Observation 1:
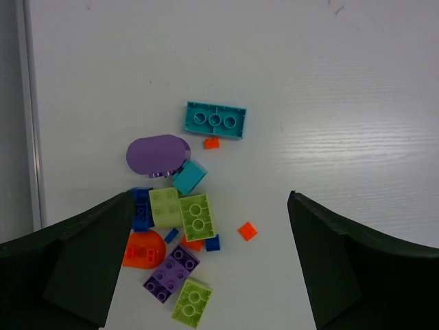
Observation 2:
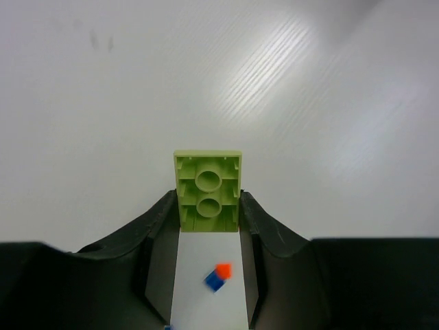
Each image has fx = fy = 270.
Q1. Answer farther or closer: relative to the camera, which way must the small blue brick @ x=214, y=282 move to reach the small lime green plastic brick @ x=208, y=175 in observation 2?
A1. closer

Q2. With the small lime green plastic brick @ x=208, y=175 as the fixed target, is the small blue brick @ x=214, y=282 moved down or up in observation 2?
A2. up

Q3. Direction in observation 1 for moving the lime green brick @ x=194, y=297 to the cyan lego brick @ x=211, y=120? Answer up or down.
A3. up

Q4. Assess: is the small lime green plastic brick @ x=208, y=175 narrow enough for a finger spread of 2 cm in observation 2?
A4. nope

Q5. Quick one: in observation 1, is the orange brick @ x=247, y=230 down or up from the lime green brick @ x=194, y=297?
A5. up

